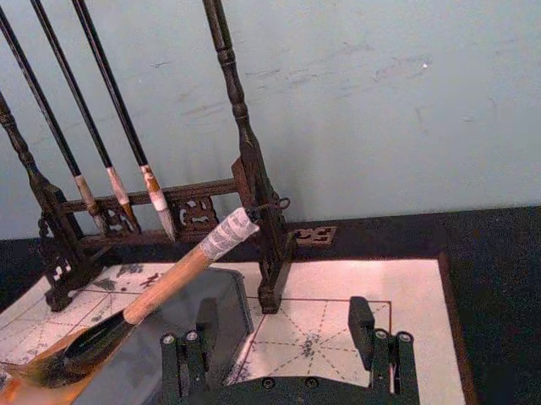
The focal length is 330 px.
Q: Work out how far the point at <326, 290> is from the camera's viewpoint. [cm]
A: The depth is 28.9 cm.
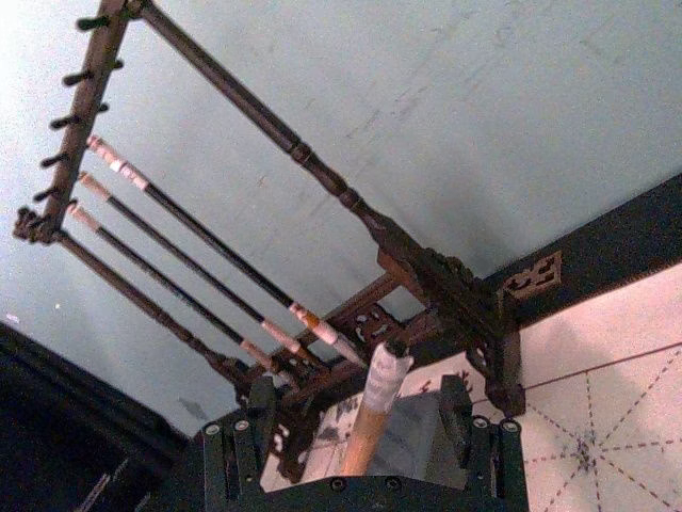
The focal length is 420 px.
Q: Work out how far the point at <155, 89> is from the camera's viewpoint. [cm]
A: The depth is 39.2 cm.
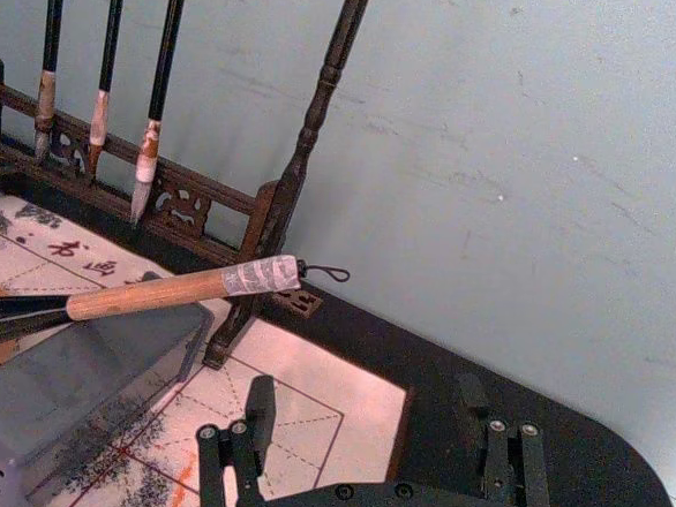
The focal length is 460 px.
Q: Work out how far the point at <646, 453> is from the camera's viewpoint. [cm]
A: The depth is 42.2 cm.
